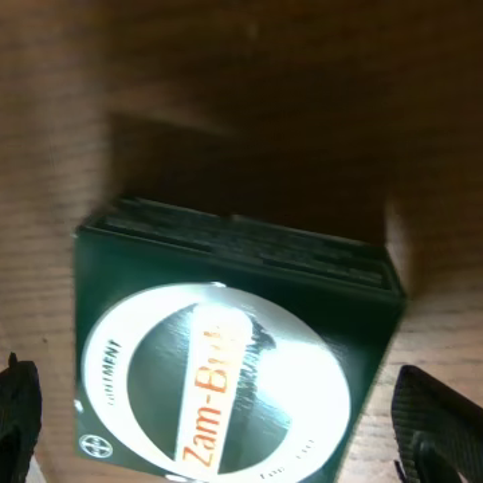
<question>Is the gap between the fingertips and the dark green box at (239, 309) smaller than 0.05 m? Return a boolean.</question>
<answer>True</answer>
